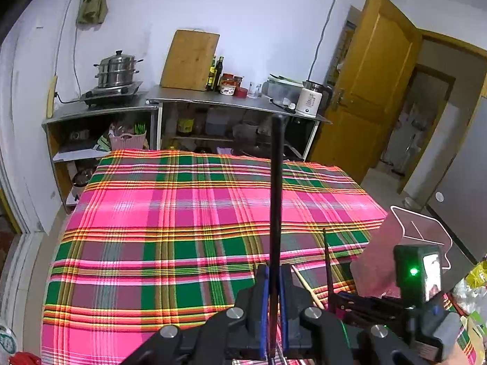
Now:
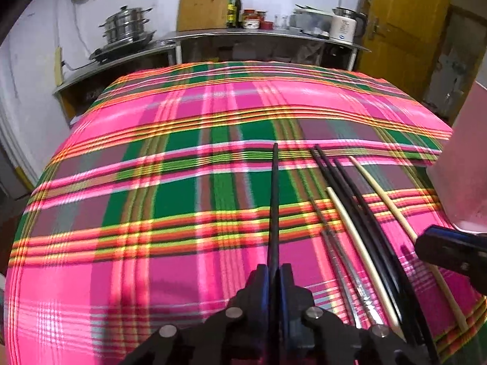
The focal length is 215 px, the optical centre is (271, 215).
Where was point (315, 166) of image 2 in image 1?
hidden
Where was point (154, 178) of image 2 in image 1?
[171, 279]
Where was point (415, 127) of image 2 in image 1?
[351, 223]
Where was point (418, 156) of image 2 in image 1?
[346, 253]
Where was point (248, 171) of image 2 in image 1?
[230, 279]
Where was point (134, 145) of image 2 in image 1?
[148, 246]
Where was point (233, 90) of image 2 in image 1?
[214, 200]
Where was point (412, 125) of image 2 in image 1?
[349, 221]
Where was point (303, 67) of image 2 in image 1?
[267, 164]
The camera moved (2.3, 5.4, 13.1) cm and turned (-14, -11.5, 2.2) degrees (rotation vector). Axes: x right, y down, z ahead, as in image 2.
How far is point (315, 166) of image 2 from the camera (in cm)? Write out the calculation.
In image 1: hidden, so can't triangulate
Estimated depth ≈ 18.8 cm
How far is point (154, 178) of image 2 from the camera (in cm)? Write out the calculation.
In image 1: (171, 279)
Lens distortion: too large to triangulate
Estimated depth ≈ 16.2 cm
